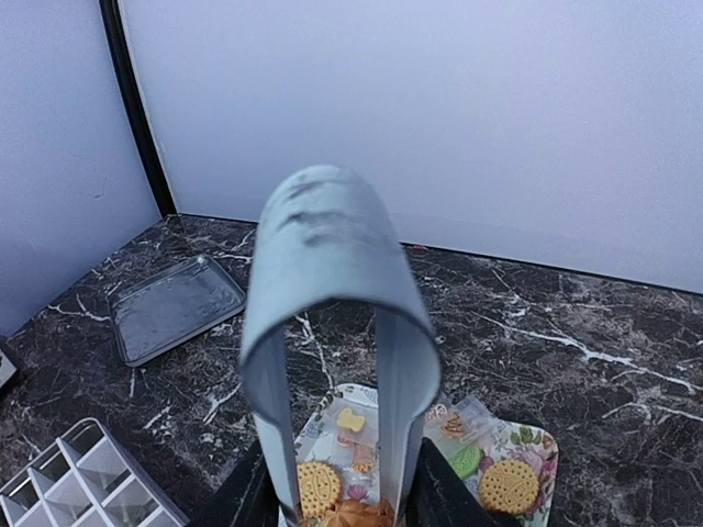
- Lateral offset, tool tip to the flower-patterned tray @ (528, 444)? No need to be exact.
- 16 centimeters right
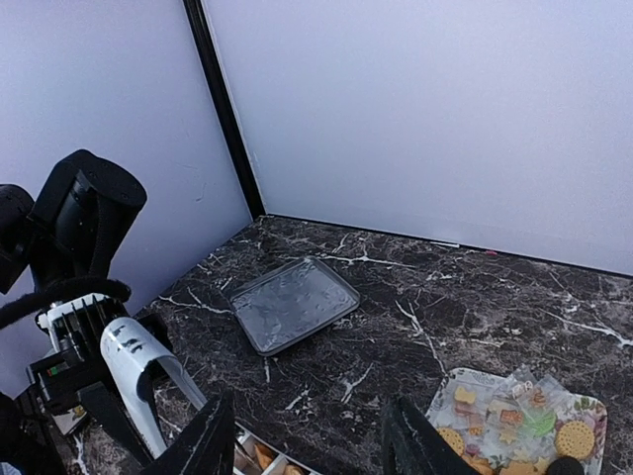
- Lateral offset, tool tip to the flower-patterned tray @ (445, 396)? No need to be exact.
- 16 centimeters right
